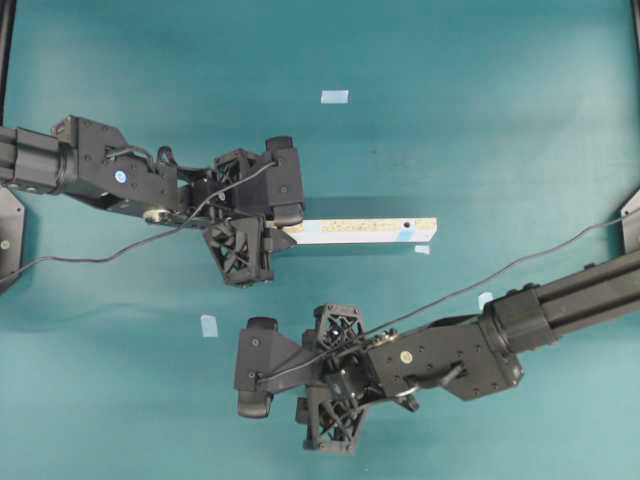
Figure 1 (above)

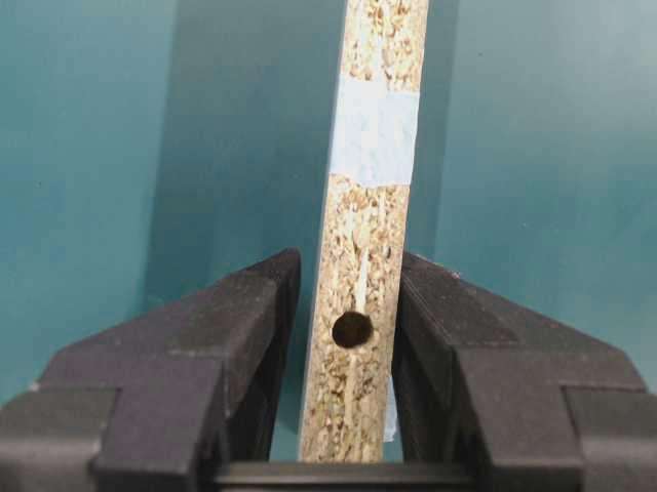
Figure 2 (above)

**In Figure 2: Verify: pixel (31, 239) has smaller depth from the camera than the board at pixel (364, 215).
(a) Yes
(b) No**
b

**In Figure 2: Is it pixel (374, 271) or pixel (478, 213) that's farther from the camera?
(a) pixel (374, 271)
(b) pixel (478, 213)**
b

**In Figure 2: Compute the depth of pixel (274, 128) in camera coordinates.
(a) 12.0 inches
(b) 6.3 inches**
b

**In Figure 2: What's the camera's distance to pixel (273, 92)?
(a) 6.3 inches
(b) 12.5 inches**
a

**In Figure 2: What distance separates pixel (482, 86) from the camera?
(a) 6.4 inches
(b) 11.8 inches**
a

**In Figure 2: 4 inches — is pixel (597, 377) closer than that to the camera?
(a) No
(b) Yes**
b

